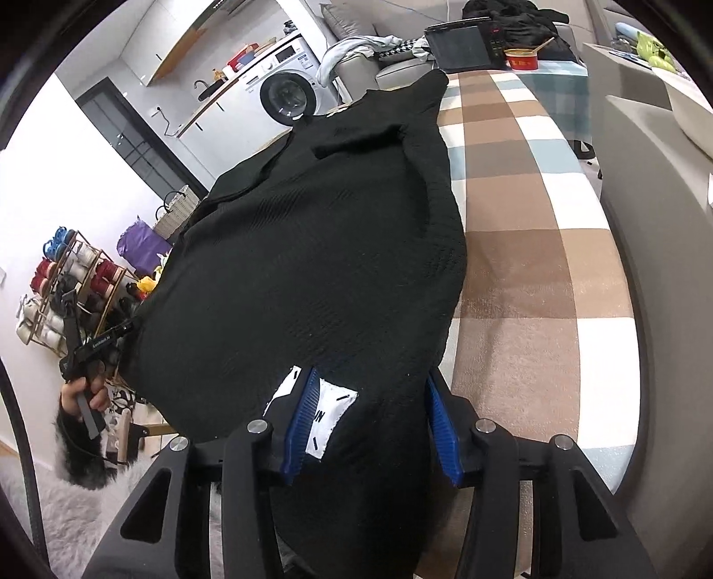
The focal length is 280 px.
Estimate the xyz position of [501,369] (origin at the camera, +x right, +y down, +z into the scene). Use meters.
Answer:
(0.071, 0.033, 0.129)

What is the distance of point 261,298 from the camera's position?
22.9 cm

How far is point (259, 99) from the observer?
69.43 inches

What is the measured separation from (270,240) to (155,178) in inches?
132.26

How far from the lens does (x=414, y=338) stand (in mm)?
147

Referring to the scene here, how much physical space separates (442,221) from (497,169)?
10.0 cm

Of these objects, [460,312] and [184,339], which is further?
[184,339]

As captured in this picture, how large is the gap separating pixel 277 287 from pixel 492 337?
0.561 feet

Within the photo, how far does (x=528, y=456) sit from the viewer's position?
0.213 ft

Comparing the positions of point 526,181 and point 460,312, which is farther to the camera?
point 526,181

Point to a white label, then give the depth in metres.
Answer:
[329, 416], 0.144 metres

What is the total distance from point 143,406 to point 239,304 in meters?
1.698

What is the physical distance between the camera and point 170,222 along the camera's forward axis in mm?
1436

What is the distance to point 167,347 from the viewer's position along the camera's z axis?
26.4 centimetres

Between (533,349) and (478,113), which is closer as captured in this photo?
(533,349)

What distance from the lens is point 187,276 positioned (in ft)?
1.100

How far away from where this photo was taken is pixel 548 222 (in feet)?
0.519

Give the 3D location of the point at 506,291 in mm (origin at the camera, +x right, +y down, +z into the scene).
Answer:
(84, -9, 149)
